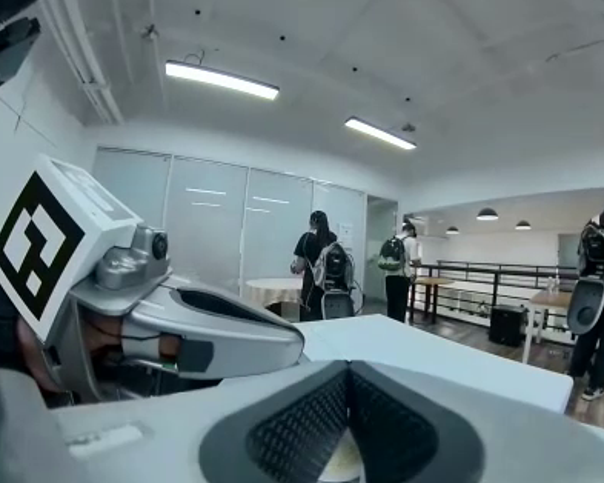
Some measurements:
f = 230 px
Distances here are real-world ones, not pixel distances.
What's the distance between point (337, 148) and point (467, 242)? No need to be exact. Don't use digits.
three hundred fifty-five centimetres

What's the camera depth reading for point (395, 223)? No need to be exact. Don't use digits.
four hundred seventy-five centimetres

Say the depth of point (467, 242). No need to be exact. Don't use digits.
four hundred thirty-five centimetres

If I'm looking through this camera, how far away is point (474, 40)? No need to be exact. Don't use digits.
one hundred seventy-one centimetres

Verify: point (374, 388) has smaller depth from the camera than point (242, 40). Yes or no?
yes

Distance between point (474, 40) and point (374, 388) please
No need to be exact. Don't use digits.
three hundred forty-seven centimetres

